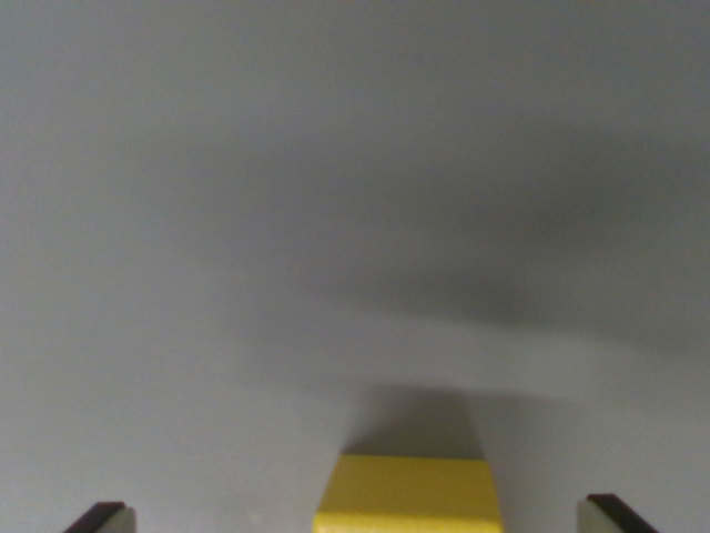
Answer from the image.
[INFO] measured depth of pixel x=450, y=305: 0.20 meters.
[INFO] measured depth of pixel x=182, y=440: 0.20 meters.
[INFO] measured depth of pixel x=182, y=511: 0.20 meters.
